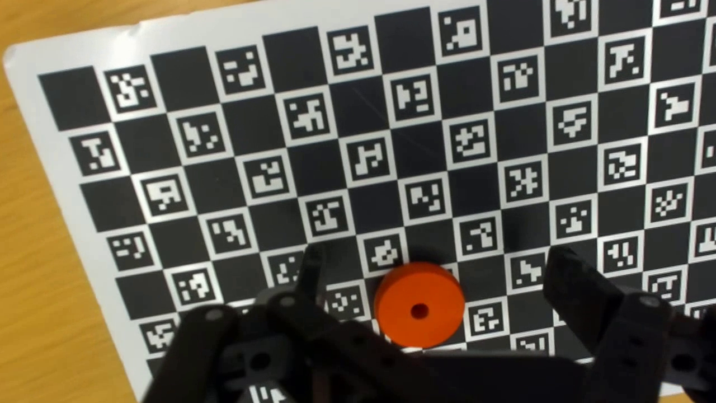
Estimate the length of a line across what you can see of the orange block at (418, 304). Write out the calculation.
Real span ≈ 3.8 cm
Edge pixels: (388, 272), (450, 337)
Apparent span = sqrt((450 - 388)^2 + (337 - 272)^2) = 90 px
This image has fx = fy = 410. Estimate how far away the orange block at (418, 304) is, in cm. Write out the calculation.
Depth = focal length * real span / apparent span = 410 * 3.8 / 90 = 17.3 cm
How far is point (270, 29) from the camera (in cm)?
14.4
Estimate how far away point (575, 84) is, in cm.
15.4
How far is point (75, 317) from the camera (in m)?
0.185
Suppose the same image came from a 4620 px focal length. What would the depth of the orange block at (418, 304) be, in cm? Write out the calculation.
Depth = focal length * real span / apparent span = 4620 * 3.8 / 90 = 195.1 cm
